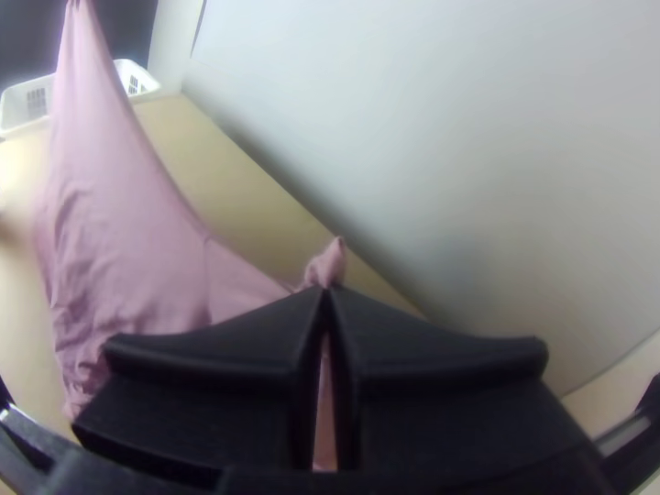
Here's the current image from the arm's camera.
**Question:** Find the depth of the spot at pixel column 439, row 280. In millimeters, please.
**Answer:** 787

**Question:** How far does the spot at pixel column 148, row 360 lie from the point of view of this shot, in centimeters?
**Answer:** 3.8

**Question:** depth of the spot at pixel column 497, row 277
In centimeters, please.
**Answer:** 68.1

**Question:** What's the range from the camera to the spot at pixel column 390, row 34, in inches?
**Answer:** 23.1

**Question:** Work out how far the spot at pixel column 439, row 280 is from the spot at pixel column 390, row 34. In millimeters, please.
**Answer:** 622

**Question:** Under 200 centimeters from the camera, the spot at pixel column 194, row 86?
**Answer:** yes

